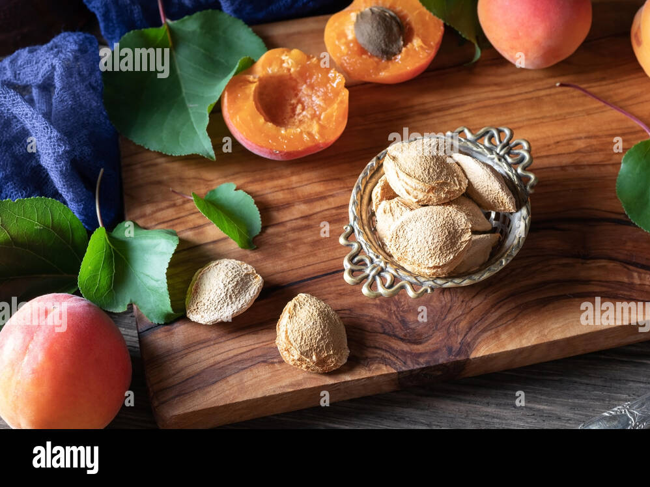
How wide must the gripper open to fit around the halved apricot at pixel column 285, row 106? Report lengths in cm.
4.6 centimetres
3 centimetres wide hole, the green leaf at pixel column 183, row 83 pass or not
no
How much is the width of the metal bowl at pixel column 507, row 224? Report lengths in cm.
7.4 centimetres
